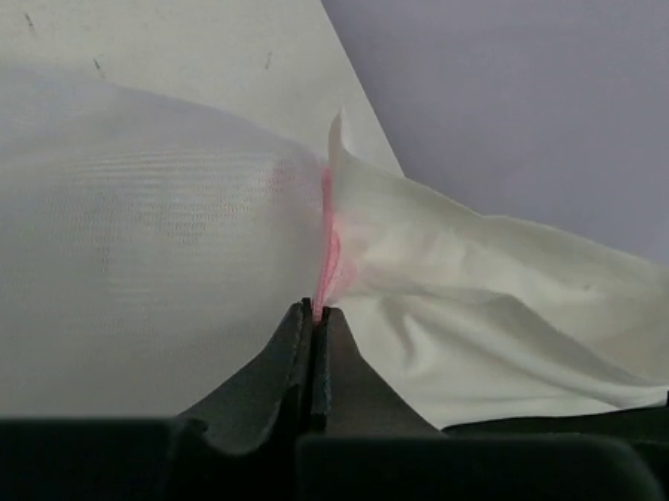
- How far off is pixel <39, 213> from whoever took this picture?
- 252 mm
- How distant is pixel <39, 213> from pixel <641, 43>?
- 468 mm
- Please tell me whether pixel <668, 174> or pixel <183, 253> is farther from the camera.
- pixel <668, 174>
- Find the depth of pixel <641, 43>.
- 473 mm
- How far from the camera would you say pixel <12, 342> is?
- 231 mm
